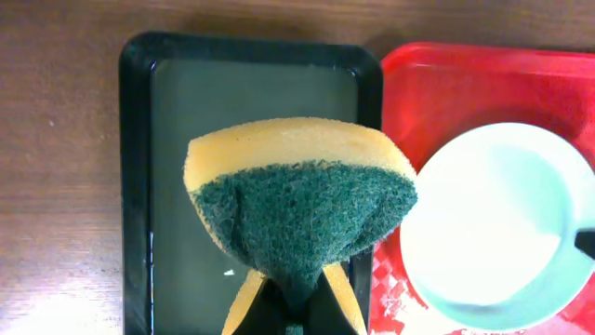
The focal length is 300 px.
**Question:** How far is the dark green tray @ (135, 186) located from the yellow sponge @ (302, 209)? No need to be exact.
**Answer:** Around 20 centimeters.

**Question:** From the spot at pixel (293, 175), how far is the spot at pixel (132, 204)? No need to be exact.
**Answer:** That's roughly 20 centimeters.

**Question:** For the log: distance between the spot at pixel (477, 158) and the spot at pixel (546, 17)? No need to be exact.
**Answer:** It comes to 15 centimeters.

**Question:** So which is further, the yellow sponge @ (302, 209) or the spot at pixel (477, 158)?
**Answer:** The spot at pixel (477, 158) is more distant.

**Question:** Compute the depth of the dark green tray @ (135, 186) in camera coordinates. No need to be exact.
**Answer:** Roughly 23 centimeters.

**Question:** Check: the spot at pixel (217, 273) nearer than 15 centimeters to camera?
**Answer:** No.

